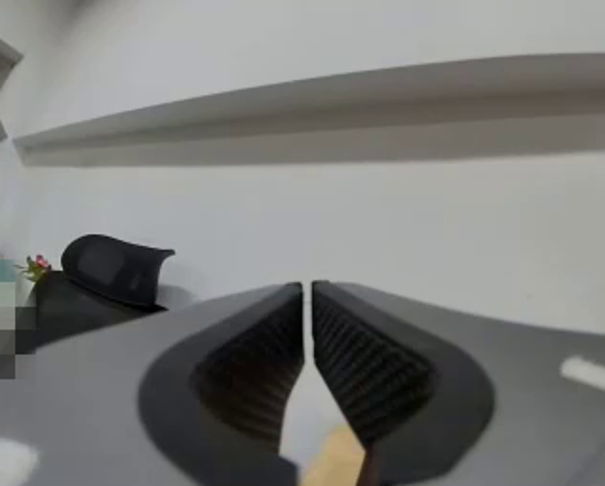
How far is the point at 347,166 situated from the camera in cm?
67.5

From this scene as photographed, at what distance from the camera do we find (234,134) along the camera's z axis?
2.681ft

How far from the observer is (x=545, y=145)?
0.499 metres

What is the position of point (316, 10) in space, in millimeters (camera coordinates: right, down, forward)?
(43, -590, 574)

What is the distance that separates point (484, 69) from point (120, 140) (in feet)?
4.398

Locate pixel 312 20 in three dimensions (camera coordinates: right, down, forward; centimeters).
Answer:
(3.2, -55.5, 57.5)

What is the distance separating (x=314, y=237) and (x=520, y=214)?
17.83 inches

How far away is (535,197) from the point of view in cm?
50.9

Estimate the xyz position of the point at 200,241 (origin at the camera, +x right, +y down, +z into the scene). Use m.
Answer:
(-0.295, 0.004, 0.828)

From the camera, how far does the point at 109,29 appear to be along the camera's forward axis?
1069 mm

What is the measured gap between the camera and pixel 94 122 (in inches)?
37.83

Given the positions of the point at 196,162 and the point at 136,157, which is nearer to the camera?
the point at 196,162

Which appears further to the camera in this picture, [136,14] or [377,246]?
[136,14]

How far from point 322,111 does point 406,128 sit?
0.229 metres

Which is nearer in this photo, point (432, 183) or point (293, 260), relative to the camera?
point (432, 183)

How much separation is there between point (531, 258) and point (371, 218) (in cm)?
34.6

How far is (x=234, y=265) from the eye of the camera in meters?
0.774

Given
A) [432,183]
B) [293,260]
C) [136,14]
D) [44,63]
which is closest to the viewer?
[432,183]

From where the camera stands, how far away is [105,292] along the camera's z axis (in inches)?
25.99

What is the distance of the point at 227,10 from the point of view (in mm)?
709

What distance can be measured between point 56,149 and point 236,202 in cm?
150.4

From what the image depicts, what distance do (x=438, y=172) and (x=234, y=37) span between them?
2.223 ft

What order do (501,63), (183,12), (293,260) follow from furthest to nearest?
(183,12)
(293,260)
(501,63)
